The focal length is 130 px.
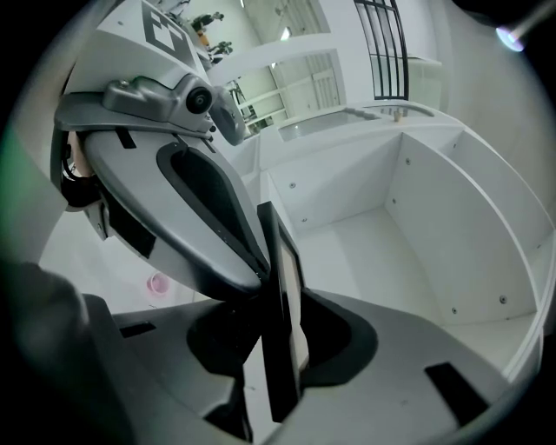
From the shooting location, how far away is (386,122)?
0.676ft

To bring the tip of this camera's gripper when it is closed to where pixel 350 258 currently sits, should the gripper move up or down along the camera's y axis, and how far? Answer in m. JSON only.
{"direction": "down", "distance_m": 0.042}

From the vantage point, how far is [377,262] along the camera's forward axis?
0.292m

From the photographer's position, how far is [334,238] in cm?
37.4

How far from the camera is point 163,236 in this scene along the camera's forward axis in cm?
3.9

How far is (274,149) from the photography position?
0.848 ft

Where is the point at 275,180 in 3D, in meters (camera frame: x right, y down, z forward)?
(-0.011, -0.088, 0.263)

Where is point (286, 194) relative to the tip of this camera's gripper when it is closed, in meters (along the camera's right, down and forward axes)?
(0.018, -0.119, 0.189)

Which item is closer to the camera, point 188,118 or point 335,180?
point 188,118

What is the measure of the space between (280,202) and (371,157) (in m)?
0.228

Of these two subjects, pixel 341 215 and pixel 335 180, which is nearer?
pixel 335 180

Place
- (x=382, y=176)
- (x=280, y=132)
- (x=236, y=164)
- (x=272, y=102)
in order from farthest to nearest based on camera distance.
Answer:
(x=272, y=102)
(x=236, y=164)
(x=280, y=132)
(x=382, y=176)

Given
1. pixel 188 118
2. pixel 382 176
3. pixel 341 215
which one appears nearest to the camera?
pixel 188 118

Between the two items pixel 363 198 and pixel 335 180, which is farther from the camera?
pixel 363 198

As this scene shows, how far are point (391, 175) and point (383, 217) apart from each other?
0.133 m

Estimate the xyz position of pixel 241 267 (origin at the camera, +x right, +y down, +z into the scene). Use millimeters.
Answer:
(-21, 23, 66)

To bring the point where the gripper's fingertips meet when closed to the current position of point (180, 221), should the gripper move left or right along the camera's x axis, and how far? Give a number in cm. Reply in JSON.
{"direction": "left", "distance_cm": 3.5}

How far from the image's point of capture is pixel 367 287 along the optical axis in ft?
0.890

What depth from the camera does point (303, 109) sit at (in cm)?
296.3

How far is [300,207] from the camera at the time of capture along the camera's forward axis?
0.335 meters

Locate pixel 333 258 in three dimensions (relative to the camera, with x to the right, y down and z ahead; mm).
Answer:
(142, 97, 343)

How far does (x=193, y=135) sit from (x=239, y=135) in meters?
1.042

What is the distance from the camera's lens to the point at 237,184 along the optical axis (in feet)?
0.352

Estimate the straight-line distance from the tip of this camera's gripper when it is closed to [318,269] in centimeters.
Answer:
26.7

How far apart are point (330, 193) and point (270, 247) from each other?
274mm

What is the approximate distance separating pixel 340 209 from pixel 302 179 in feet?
0.540

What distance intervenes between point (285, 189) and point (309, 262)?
21.0 centimetres
